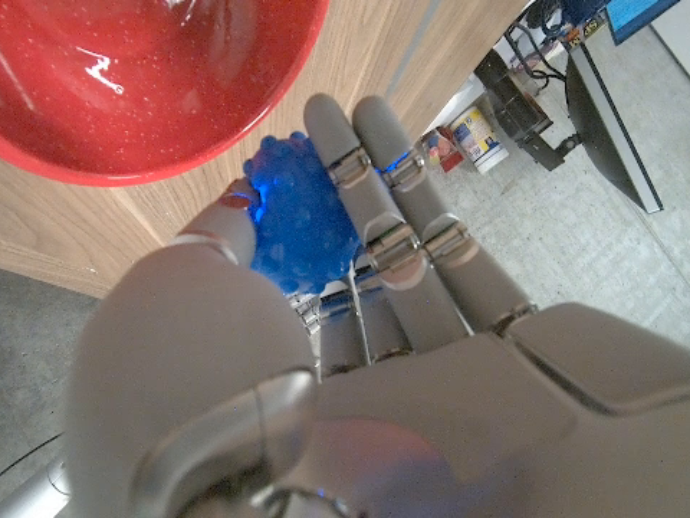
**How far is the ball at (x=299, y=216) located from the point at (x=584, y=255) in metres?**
~1.580 metres

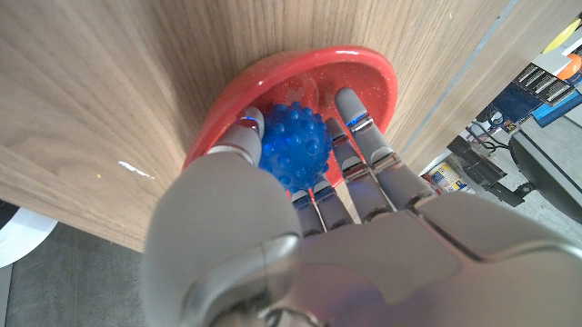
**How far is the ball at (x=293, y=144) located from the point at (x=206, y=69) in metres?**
~0.066 metres

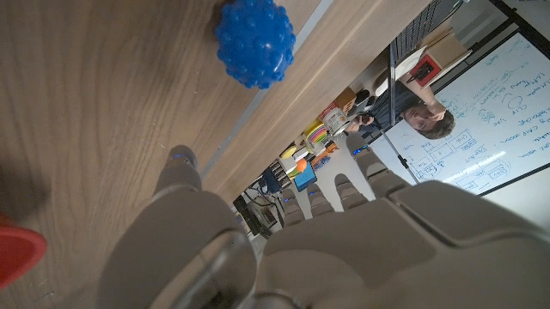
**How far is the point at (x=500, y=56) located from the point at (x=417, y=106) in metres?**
~0.641 metres

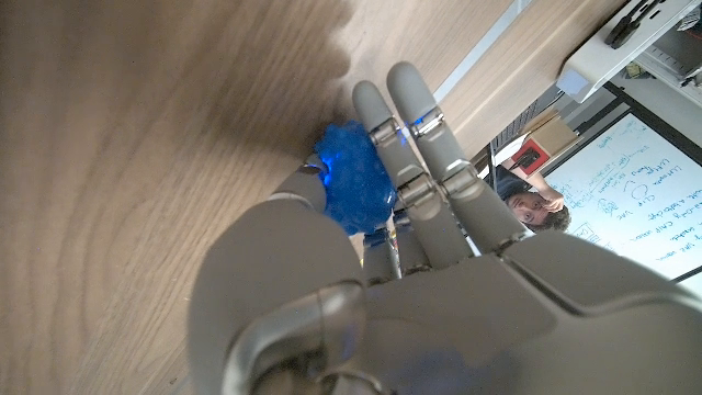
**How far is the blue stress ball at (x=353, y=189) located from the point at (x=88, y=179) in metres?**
~0.104 metres

